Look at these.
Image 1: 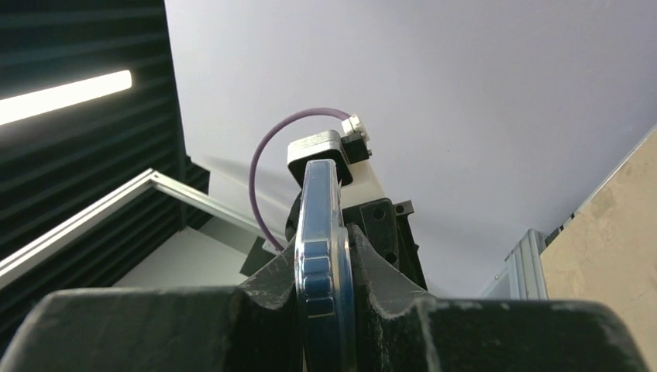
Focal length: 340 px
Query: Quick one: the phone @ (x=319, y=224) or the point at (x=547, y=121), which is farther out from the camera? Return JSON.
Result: {"value": "point at (x=547, y=121)"}
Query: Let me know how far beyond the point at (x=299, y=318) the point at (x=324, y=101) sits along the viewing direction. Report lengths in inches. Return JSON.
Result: {"value_in": 24.4}
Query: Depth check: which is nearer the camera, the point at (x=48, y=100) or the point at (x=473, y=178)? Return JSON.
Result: {"value": "point at (x=473, y=178)"}
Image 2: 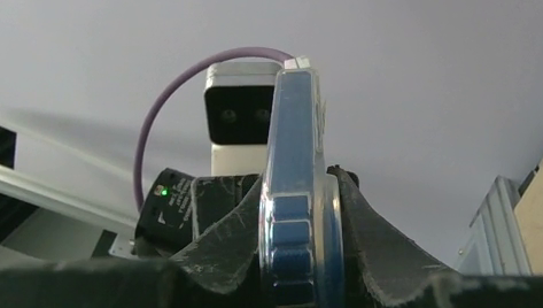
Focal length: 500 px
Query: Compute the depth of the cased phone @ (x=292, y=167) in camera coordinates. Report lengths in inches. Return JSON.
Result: {"value_in": 3.9}
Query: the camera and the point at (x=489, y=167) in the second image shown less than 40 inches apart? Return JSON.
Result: {"value": true}
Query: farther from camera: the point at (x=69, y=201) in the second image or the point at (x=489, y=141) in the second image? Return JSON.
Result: {"value": "point at (x=69, y=201) in the second image"}
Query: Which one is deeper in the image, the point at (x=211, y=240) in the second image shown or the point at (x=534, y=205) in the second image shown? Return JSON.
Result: {"value": "point at (x=534, y=205) in the second image shown"}
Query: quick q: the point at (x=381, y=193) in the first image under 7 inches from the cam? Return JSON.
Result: {"value": false}
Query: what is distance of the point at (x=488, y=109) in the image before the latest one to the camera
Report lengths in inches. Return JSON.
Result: {"value_in": 22.5}
